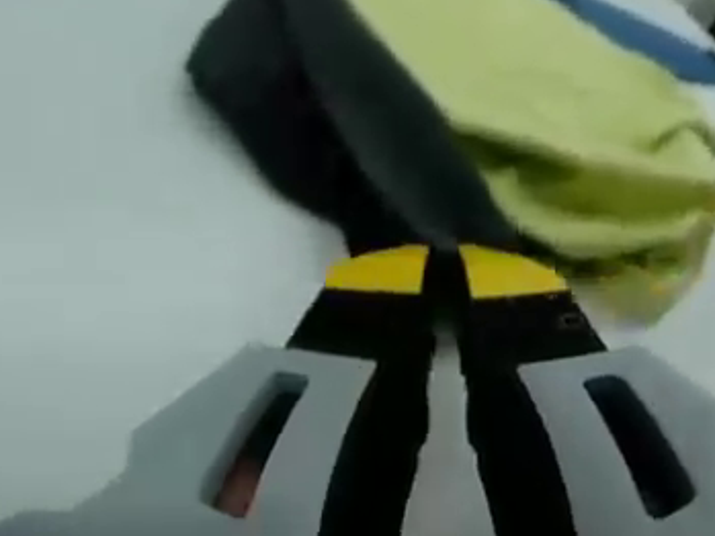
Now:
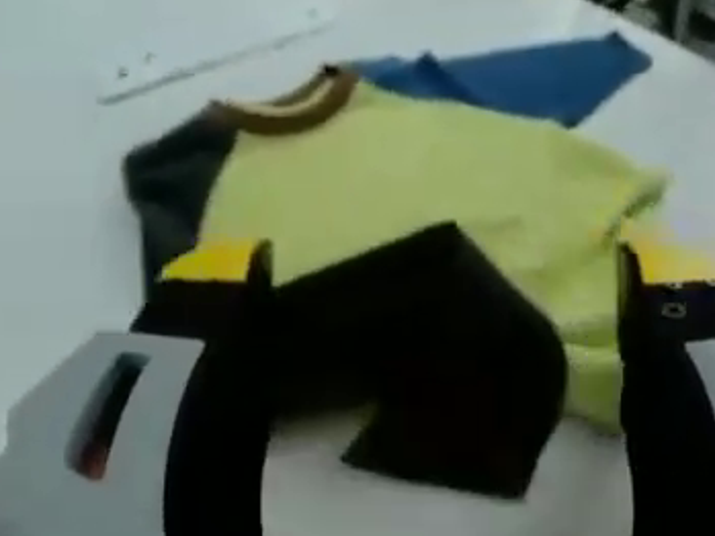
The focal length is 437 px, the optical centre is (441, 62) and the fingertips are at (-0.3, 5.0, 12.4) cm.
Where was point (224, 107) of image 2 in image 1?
out of view
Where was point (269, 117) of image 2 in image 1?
out of view
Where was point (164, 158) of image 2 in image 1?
out of view
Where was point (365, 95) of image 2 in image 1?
out of view
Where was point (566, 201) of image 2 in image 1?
[632, 101]
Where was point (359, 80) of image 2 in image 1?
out of view
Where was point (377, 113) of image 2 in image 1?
out of view
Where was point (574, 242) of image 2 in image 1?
[628, 127]
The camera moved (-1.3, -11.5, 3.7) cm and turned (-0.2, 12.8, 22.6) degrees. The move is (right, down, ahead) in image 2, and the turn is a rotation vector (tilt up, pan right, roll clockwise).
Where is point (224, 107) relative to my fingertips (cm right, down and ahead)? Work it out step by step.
Match in image 1: out of view, so can't triangulate
Estimated depth ≈ 28.6 cm
Right of the camera ≈ -15.6 cm
Down from the camera ≈ 3.3 cm
From the fingertips = (right, down, depth) - fingertips = (-15.6, 3.3, 28.6) - (-0.3, 5.0, 12.4) = (-15.3, -1.7, 16.2) cm
If I closed now, would that point be between the fingertips? no
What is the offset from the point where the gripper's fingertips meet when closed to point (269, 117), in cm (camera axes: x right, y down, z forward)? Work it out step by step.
Match in image 1: out of view, so can't triangulate
Estimated depth ≈ 29.7 cm
Right of the camera ≈ -12.4 cm
Down from the camera ≈ 4.0 cm
From the fingertips = (right, down, depth) - fingertips = (-12.4, 4.0, 29.7) - (-0.3, 5.0, 12.4) = (-12.1, -1.0, 17.3) cm
If I closed now, would that point be between the fingertips? no
